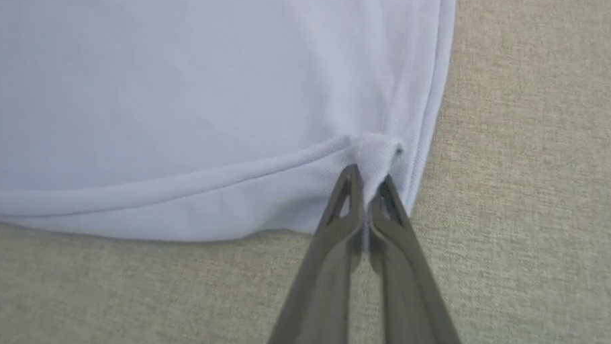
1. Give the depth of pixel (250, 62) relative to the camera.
Estimated at 0.174 metres.
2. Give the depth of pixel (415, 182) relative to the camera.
Estimated at 0.135 metres.
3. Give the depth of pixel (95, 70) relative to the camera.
Estimated at 0.185 metres.
